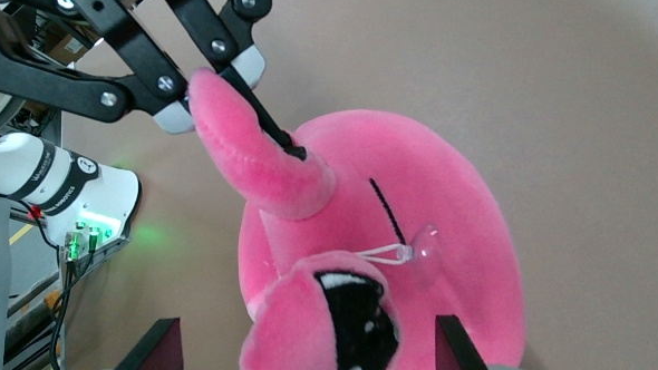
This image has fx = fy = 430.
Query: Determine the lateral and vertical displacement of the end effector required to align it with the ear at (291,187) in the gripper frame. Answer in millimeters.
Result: left 8 mm / up 48 mm
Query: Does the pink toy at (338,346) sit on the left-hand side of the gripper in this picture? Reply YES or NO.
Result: NO
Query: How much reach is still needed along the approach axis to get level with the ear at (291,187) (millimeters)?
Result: 26 mm
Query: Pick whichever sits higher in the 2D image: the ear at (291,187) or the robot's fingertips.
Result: the ear at (291,187)
